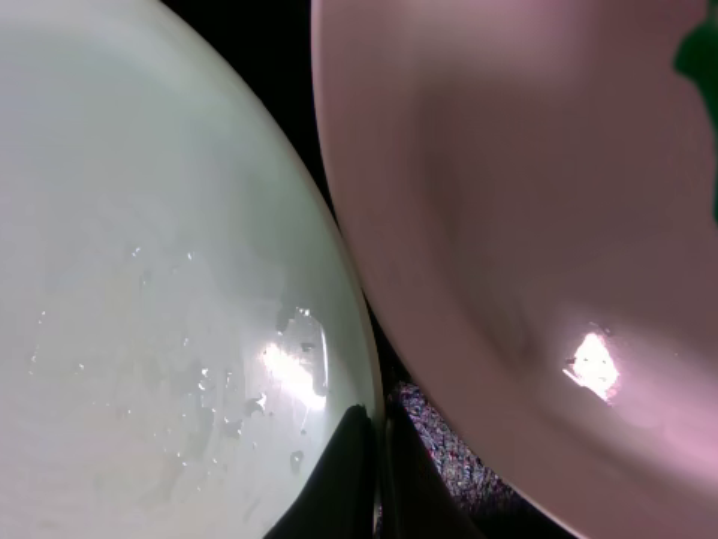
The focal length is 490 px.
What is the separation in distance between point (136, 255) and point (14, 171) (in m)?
0.03

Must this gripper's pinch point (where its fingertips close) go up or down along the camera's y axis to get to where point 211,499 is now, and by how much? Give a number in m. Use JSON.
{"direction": "down", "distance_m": 0.022}

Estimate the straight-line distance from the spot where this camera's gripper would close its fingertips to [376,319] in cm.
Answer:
2.5

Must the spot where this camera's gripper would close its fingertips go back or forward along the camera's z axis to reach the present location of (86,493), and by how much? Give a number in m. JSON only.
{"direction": "forward", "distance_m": 0.033}

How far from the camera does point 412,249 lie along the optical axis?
8.8 cm

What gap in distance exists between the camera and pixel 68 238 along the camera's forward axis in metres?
0.11

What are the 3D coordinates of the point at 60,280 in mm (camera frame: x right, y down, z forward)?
(-69, 3, 114)

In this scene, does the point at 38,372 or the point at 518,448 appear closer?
the point at 518,448

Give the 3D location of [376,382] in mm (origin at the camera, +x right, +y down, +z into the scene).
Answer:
(4, 23, 99)

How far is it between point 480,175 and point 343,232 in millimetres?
26

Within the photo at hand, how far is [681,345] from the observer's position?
0.09 m

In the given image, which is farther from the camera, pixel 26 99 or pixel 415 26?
pixel 26 99

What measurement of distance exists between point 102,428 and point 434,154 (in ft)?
0.34

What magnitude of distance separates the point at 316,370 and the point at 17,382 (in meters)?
0.08

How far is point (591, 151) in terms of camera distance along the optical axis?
8.0 centimetres

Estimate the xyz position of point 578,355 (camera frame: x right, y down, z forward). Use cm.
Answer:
(4.1, 1.6, 9.1)

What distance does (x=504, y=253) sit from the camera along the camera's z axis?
3.44 inches

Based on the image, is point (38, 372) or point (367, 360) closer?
point (367, 360)

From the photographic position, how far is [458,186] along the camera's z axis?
84mm

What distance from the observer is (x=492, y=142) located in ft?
0.27

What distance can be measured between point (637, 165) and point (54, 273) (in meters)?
0.12

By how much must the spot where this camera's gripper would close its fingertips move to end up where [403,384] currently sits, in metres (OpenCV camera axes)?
(0.009, -0.008, 0.015)

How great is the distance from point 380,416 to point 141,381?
0.06m

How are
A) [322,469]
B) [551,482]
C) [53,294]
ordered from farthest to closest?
[53,294] → [551,482] → [322,469]

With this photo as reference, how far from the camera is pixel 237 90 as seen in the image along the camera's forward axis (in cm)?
9.4

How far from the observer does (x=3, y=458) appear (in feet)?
0.43

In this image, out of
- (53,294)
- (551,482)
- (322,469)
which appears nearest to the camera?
(322,469)
